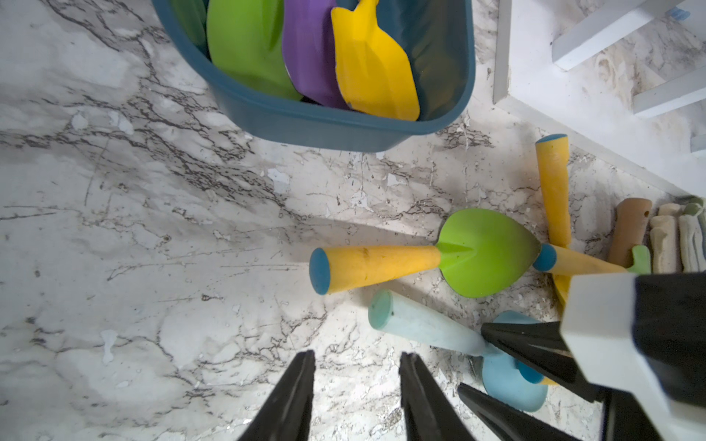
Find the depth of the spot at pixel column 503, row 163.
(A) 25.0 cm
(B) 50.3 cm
(A)
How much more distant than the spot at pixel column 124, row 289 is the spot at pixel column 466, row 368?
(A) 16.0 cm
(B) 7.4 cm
(B)
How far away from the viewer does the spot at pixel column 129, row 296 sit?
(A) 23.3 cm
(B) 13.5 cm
(B)
